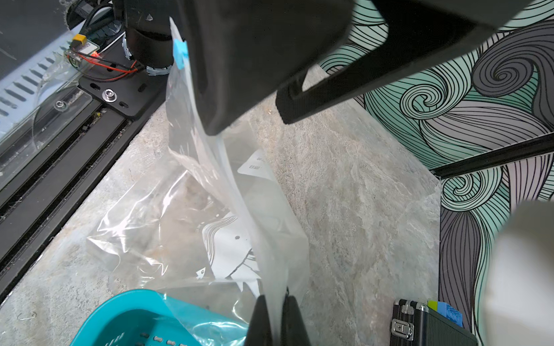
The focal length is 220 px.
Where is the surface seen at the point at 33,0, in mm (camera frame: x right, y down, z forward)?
(-307, -202, 293)

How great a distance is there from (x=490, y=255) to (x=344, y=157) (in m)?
0.427

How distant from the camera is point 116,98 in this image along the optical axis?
30.3 centimetres

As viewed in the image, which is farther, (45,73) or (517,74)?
(517,74)

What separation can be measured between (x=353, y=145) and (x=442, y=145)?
0.333 m

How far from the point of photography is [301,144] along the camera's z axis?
45.3cm

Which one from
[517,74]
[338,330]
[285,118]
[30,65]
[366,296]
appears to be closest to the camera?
[285,118]

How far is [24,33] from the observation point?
0.279m

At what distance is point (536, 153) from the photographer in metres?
0.558

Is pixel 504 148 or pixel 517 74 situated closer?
pixel 517 74

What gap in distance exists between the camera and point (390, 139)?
0.615 m

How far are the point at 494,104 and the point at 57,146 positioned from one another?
0.820 meters

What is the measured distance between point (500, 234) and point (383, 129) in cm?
36.5

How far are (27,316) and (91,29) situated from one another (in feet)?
1.045

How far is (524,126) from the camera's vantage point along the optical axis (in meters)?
0.540

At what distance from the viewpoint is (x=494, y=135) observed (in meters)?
0.584

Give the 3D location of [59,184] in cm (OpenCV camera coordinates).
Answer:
(-24.7, 1.2, 25.7)

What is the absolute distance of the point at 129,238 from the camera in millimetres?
271

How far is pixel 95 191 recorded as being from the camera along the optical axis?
0.271 metres

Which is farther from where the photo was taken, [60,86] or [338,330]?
[338,330]

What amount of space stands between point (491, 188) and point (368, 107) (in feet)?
1.278

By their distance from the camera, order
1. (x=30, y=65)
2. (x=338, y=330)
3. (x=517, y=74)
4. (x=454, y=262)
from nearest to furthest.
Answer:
1. (x=30, y=65)
2. (x=338, y=330)
3. (x=517, y=74)
4. (x=454, y=262)

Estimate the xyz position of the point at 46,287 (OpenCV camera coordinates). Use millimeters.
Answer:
(-236, 109, 229)
